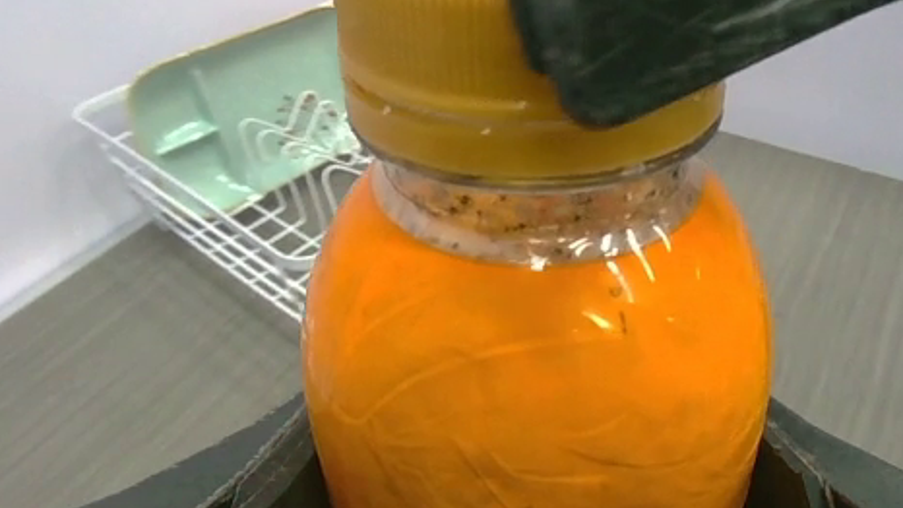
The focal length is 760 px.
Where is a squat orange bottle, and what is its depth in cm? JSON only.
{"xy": [533, 441], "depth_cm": 8.1}
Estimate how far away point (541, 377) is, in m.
0.079
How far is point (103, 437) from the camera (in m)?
0.514
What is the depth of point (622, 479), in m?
0.085
